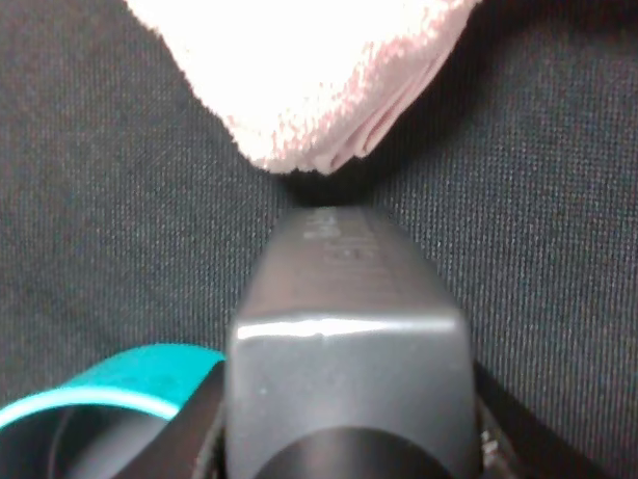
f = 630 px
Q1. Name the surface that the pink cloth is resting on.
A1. A dark woven fabric surface

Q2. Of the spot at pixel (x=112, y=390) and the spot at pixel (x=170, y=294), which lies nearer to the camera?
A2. The spot at pixel (x=112, y=390)

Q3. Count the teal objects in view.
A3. There is one teal object.

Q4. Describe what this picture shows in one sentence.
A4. A close-up view from a gripper shows a folded pale pink cloth on a dark woven surface, with a teal, round-rimmed object at the lower left and a grey gripper part in front.

